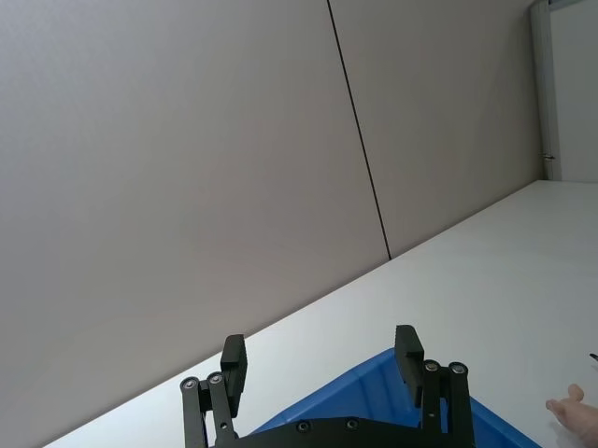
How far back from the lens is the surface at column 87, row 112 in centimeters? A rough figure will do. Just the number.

43

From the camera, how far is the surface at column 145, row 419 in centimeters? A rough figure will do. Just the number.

45

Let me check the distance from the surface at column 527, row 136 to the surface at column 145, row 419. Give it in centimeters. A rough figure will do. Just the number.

85

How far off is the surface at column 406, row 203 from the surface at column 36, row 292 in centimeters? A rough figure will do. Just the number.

56

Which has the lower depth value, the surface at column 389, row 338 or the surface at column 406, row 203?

surface at column 389, row 338

